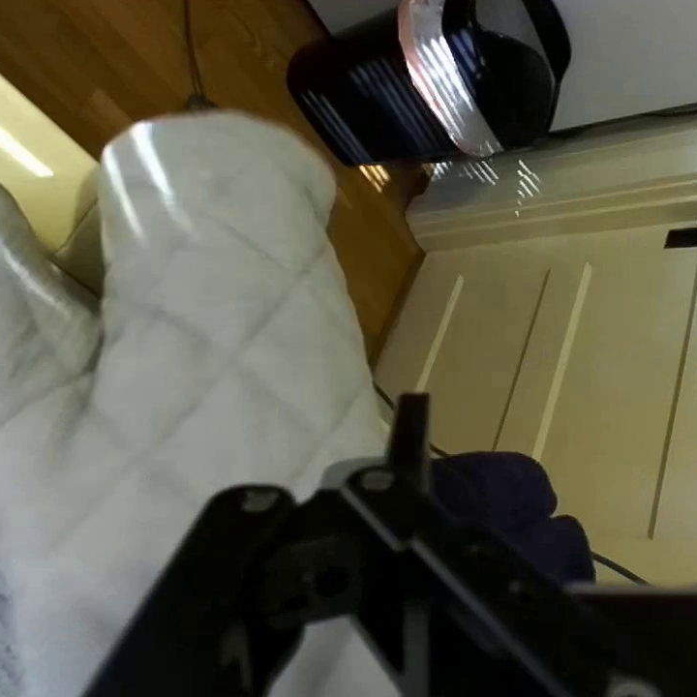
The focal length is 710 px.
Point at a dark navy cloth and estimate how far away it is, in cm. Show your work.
Position in the image: (490, 485)
Edges: (445, 457), (589, 548)
Span in pixels = sqrt((589 - 445)**2 + (548 - 457)**2) = 170 px
Physical span ~ 12.1 cm
Depth = focal length * physical span / span in pixels = 710 * 12.1 / 170 = 50.5 cm
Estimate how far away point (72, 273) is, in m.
0.339
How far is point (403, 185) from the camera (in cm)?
198.0
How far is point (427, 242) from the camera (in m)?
2.005
